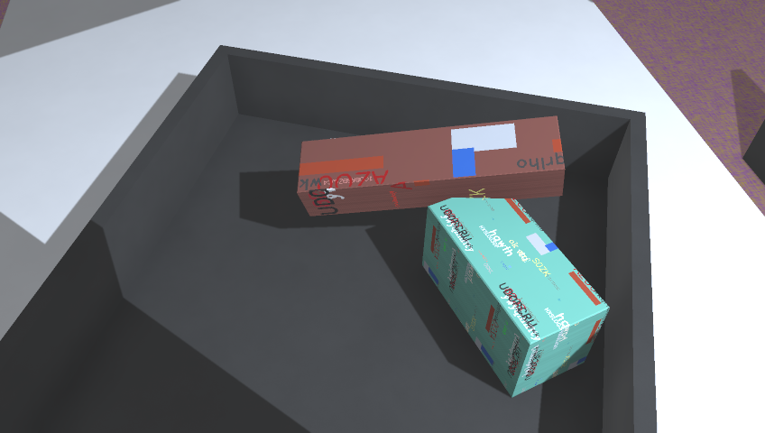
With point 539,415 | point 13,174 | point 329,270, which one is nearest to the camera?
point 539,415

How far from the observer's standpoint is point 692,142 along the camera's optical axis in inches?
26.15

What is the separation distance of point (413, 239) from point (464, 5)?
40.4 centimetres

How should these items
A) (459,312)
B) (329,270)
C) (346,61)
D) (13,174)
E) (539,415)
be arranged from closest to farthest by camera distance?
(539,415) < (459,312) < (329,270) < (13,174) < (346,61)

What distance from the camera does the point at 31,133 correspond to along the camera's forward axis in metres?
0.659

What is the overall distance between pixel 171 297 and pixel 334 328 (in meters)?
0.134

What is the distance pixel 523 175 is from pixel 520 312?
0.102m

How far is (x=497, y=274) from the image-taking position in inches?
17.73

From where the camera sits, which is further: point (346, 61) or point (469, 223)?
point (346, 61)

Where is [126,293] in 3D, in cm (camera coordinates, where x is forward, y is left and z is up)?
(52.4, 20.5, -6.2)

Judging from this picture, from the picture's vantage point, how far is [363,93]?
618mm

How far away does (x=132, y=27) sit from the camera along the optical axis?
0.792 m

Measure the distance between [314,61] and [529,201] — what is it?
239 mm

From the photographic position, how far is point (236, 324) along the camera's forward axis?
50.6cm

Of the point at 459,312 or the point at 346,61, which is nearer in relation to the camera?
the point at 459,312

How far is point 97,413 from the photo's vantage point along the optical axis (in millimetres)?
455

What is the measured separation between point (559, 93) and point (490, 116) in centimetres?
15.5

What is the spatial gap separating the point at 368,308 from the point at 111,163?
30.1 cm

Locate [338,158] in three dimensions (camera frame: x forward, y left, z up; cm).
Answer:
(50.4, 3.4, 4.5)

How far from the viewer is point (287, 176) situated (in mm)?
617

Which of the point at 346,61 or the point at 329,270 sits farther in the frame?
the point at 346,61

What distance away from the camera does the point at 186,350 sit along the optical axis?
49.0 cm

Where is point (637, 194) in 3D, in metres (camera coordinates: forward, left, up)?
(0.506, -0.197, 0.017)
